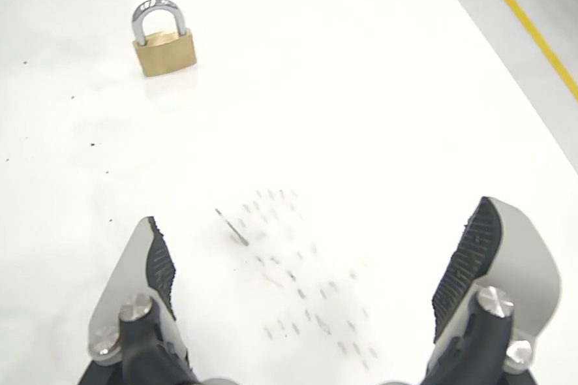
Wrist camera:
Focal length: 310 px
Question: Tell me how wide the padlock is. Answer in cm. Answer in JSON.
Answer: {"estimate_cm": 4.2}

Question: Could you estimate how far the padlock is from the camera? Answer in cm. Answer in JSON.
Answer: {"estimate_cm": 24.0}

